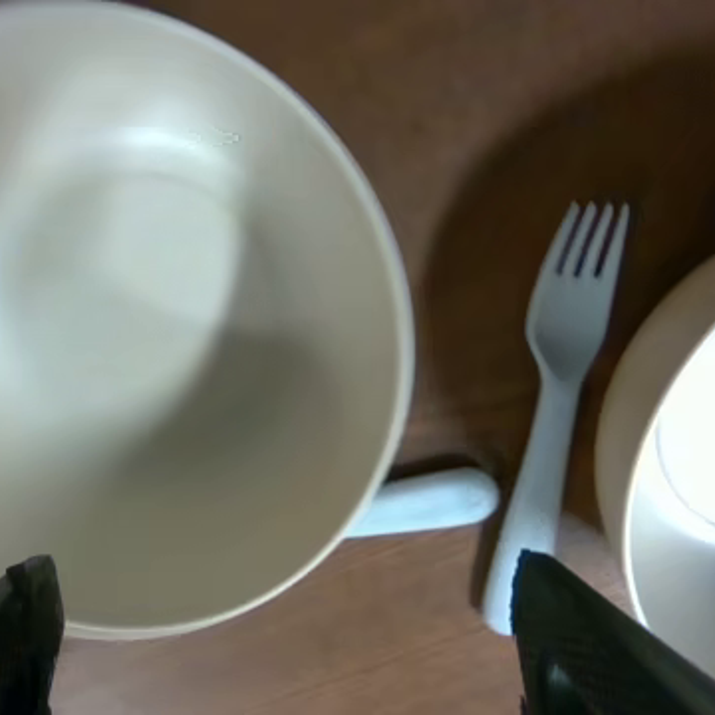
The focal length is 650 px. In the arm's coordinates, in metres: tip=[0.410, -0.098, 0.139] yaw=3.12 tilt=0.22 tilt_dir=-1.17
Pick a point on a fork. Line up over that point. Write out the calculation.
Fork: pixel (569, 308)
Going straight down, the gripper lands at: (308, 369)
Error right in the picture: about 0.089 m
Error up in the picture: about 0.022 m
Picture right, in the arm's axes = (cos(yaw), sin(yaw)) = (cos(3.12), sin(3.12)) = (-1.000, 0.022)
Picture up, in the arm's axes = (-sin(yaw), cos(yaw)) = (-0.022, -1.000)
Move = error right * picture right + error up * picture up = 0.089 * (-1.000, 0.022) + 0.022 * (-0.022, -1.000) = (-0.089, -0.020) m
Goal = tip + move = (0.410, -0.098) + (-0.089, -0.020) = (0.321, -0.118) m
Length of the move = sqrt((-0.089)^2 + (-0.020)^2) = 0.091 m
Lined up before the move (within 0.02 m)? 0.091 >= 0.02, so no
